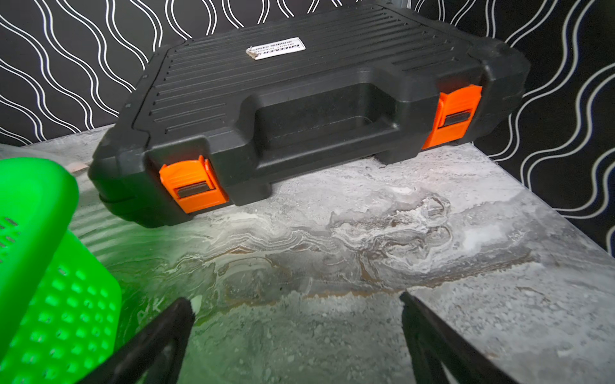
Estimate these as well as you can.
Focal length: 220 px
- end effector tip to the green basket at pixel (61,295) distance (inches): 5
